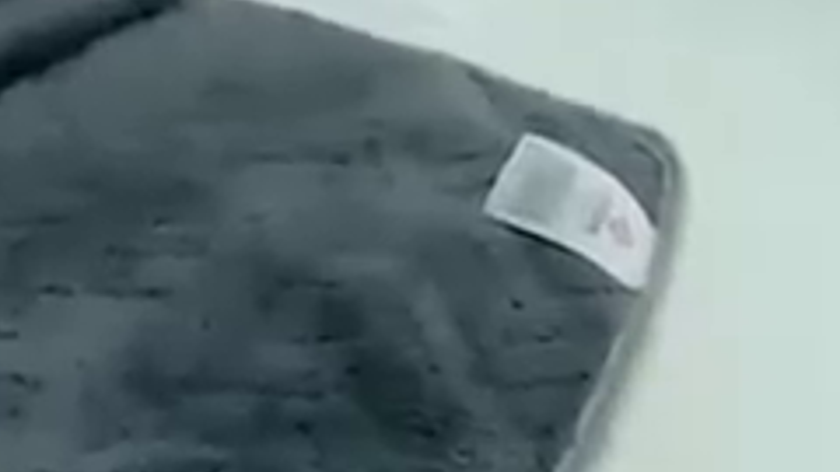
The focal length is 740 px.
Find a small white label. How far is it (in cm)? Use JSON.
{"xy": [551, 194], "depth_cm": 21.3}
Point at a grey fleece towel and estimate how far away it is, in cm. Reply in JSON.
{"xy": [85, 242], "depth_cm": 18.7}
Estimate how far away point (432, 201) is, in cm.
21.4
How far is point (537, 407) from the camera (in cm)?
15.6
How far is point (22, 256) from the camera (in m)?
0.179
